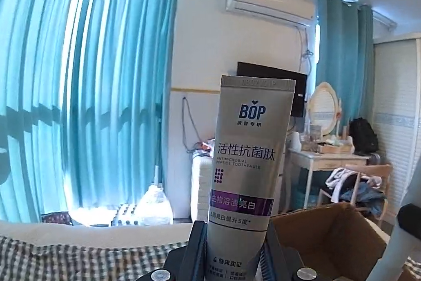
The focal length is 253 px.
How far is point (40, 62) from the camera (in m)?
1.200
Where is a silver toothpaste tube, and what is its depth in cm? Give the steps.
Location: (247, 186)
Endpoints: (210, 200), (272, 207)
Size in the image = √((272 - 210)² + (207 - 200)²) = 62 px
Actual size ≈ 2.6 cm
Distance = focal length · actual size / size in the image = 253 · 2.6 / 62 = 10.6 cm
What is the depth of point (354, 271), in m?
0.452
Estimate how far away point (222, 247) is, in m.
0.103
